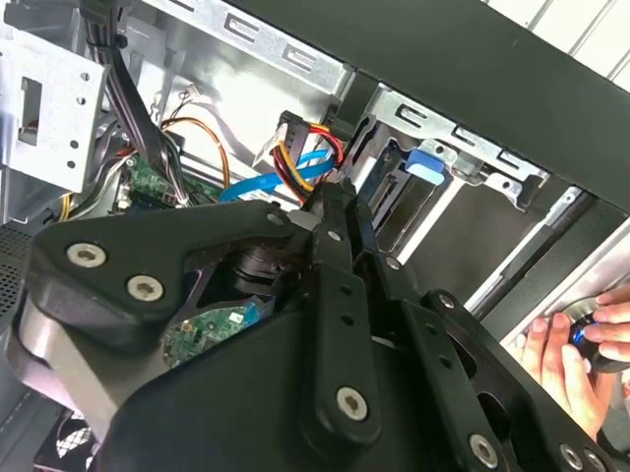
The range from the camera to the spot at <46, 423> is 34.5cm.
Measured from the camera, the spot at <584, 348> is 39.1cm away.
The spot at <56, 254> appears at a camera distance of 6.6cm.
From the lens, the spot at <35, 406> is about 35.3cm away.
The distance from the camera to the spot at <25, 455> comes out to 32.1cm.
